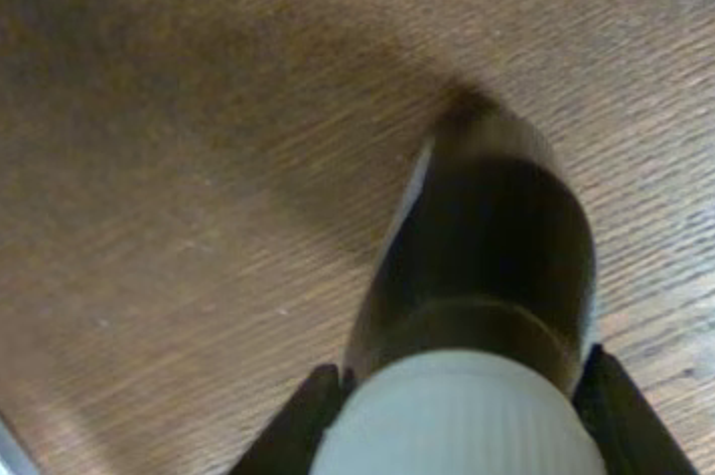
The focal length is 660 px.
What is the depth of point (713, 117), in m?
0.156
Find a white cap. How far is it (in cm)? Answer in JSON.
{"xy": [460, 445], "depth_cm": 6.1}
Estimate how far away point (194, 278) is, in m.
0.167
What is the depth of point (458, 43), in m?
0.154
